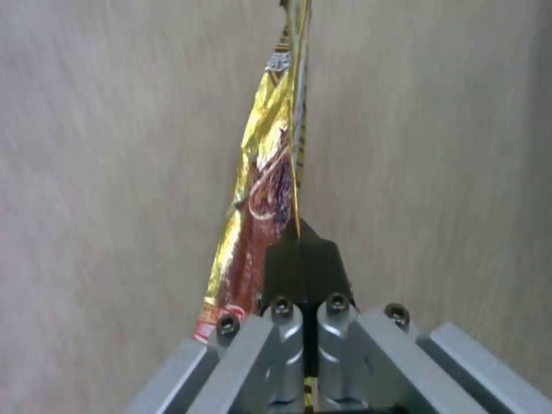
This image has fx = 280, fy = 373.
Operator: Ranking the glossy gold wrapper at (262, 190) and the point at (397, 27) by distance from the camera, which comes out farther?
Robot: point at (397, 27)
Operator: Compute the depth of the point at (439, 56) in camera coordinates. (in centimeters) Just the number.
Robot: 23.9
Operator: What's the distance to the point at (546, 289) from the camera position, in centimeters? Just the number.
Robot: 18.3
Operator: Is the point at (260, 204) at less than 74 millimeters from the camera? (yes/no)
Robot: no
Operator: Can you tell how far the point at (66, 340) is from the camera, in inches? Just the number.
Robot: 5.6
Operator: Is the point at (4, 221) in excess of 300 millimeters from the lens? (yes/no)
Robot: no
